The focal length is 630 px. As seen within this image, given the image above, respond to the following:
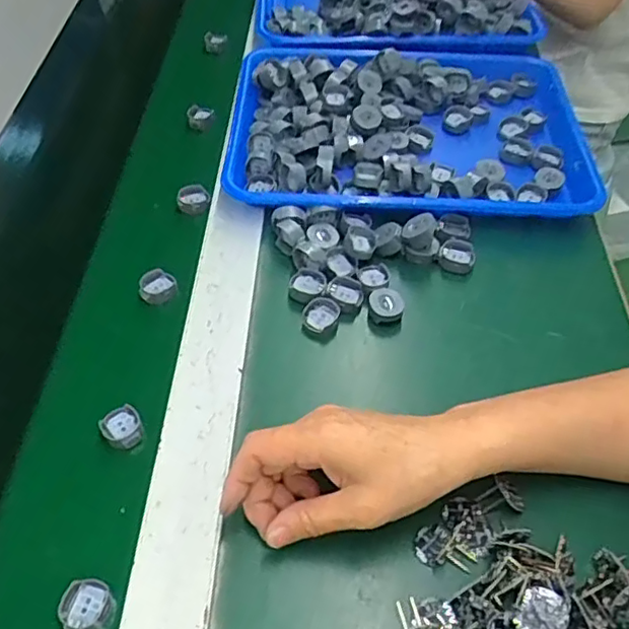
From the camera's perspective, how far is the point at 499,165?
1.892 ft

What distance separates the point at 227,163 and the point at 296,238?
0.383 feet

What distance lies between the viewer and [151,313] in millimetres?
500

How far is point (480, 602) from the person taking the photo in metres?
0.347

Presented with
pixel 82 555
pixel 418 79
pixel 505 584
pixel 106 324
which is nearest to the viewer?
pixel 505 584

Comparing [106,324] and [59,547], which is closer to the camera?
[59,547]

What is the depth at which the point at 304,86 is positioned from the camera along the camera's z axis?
0.621 meters

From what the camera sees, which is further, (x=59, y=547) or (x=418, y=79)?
(x=418, y=79)

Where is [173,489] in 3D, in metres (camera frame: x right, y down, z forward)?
(-0.089, 0.111, 0.400)

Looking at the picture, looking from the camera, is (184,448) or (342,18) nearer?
(184,448)

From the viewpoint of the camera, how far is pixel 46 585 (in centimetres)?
37.0

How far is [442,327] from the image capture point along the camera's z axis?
0.482 m

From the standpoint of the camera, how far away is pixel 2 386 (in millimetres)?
887

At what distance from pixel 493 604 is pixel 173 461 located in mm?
210

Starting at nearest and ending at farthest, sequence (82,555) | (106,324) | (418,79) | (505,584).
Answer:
(505,584), (82,555), (106,324), (418,79)

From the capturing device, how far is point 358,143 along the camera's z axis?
0.573 metres

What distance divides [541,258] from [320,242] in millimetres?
197

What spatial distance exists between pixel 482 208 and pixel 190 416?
0.297 m

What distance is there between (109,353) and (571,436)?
0.322 m

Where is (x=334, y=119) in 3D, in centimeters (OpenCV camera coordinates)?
(1.9, -18.5, 60.0)

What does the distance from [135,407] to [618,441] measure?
31.2cm

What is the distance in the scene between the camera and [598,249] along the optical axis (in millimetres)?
564

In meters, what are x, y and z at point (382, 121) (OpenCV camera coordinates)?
(0.064, -0.181, 0.593)
